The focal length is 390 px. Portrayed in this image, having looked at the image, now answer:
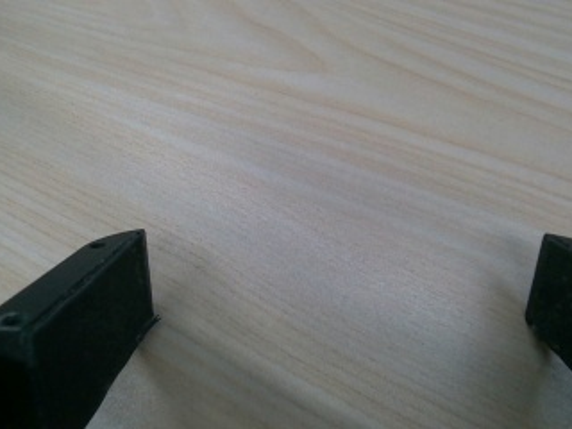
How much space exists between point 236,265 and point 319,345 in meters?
0.030

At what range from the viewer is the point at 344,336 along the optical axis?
0.313 feet

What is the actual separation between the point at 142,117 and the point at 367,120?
73 mm

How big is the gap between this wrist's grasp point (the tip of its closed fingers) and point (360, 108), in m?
0.047

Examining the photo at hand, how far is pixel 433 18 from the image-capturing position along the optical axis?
144 mm

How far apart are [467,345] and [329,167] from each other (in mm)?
61

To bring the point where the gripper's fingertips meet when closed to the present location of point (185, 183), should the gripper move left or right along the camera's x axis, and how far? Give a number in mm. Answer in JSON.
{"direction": "left", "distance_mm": 43}

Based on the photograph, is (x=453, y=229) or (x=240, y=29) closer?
(x=453, y=229)

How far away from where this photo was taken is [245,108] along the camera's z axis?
12.8 cm

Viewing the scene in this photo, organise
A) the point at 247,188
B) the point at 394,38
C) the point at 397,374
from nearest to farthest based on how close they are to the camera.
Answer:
the point at 397,374 → the point at 247,188 → the point at 394,38

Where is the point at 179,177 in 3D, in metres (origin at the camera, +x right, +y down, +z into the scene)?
(-0.032, -0.011, 0.117)

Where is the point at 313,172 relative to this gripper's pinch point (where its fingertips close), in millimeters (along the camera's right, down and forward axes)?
(-4, -21, 4)

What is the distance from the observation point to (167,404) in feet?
0.298

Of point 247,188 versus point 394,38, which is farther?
point 394,38

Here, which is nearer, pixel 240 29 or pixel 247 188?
pixel 247 188

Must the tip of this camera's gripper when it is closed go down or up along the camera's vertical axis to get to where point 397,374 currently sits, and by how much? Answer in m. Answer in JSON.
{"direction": "down", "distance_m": 0.030}

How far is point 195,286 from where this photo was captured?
0.337 ft

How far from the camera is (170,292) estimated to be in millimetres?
102

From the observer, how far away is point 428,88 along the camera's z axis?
0.423 feet

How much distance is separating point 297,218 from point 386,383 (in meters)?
0.048

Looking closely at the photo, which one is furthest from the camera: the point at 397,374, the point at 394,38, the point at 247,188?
the point at 394,38

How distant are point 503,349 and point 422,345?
0.064 ft

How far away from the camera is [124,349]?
7.4 cm

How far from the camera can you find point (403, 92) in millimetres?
129

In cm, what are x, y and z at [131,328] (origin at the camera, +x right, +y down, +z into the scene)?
(-3.0, 2.2, 7.7)

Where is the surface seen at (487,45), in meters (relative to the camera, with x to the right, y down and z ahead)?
(0.073, -0.061, 0.137)

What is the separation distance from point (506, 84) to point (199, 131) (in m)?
0.104
